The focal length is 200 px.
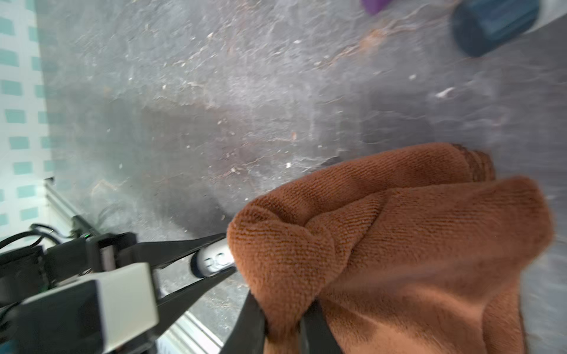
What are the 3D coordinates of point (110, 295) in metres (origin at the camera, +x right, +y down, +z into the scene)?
(-0.083, 0.056, 0.097)

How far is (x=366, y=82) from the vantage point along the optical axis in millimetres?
138

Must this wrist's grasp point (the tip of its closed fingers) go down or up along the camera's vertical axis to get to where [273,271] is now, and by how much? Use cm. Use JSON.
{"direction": "up", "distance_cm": 1.8}

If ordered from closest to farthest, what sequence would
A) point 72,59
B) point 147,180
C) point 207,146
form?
point 207,146 < point 147,180 < point 72,59

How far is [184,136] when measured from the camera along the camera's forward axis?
0.238 metres

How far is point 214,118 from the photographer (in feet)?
0.692

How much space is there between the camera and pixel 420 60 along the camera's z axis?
123mm

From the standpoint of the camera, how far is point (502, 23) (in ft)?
0.283

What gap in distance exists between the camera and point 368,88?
0.454ft

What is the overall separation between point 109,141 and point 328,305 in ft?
1.331

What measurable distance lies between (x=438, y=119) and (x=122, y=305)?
7.90 inches

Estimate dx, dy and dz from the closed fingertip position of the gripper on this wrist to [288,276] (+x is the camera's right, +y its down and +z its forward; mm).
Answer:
(3, -16, -25)

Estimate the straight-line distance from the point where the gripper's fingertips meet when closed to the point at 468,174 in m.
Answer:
0.109

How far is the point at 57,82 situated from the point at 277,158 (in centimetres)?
53.8

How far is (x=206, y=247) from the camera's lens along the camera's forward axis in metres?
0.198

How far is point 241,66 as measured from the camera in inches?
7.36

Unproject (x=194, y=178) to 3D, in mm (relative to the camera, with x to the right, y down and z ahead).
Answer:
(-102, 7, 239)

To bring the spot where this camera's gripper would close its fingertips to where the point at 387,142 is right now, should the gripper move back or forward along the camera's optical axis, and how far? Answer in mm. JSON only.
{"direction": "forward", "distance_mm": 42}

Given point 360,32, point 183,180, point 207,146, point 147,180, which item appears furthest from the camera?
point 147,180

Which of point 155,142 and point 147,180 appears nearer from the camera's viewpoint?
point 155,142

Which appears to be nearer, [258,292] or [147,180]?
[258,292]

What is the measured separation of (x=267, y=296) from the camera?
69mm

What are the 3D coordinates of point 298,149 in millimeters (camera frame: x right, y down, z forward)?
(16, -19, 169)

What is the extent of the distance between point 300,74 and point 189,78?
5.32 inches

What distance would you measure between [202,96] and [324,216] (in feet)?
0.622

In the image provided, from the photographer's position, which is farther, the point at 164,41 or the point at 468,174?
the point at 164,41
